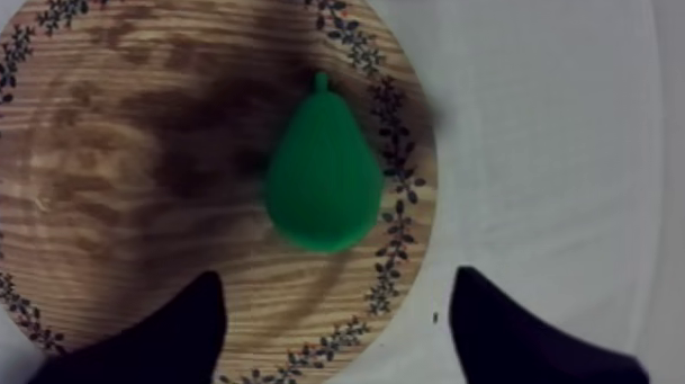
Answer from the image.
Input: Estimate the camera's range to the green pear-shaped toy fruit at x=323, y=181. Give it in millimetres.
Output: 204 mm.
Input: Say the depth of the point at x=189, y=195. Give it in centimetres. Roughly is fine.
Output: 24 cm.
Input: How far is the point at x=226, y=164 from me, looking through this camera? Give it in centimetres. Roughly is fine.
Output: 24 cm.
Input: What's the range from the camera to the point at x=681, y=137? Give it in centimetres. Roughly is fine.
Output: 29 cm.
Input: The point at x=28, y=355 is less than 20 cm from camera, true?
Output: No.
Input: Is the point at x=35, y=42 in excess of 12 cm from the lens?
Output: Yes.
